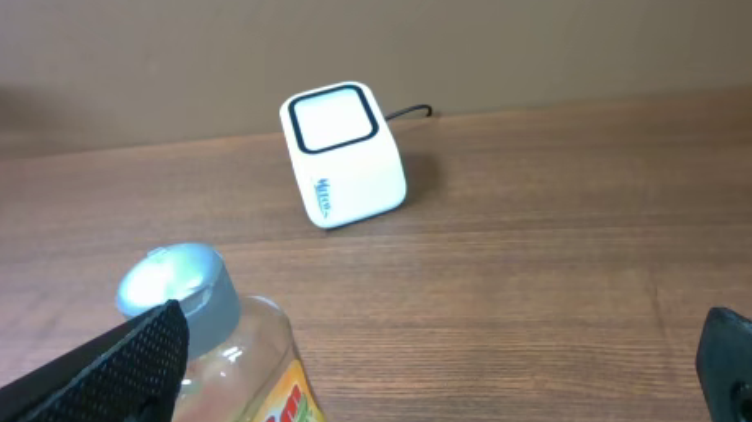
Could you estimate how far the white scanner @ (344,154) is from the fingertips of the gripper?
It's 36.7 centimetres.
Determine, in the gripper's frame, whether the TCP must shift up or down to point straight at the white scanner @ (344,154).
Move down.
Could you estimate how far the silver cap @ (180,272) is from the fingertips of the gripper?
It's 10.3 centimetres.
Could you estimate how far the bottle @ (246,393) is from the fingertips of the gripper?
It's 10.8 centimetres.
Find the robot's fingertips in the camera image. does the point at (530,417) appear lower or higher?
In the camera image, the point at (530,417) appears lower than the robot's fingertips.
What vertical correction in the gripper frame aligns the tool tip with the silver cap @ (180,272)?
Move the gripper 3.3 centimetres down.
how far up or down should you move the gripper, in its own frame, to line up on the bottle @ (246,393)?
It's 7.4 centimetres down in the gripper's frame.
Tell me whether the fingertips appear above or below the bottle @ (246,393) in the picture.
The fingertips appear above the bottle @ (246,393) in the picture.
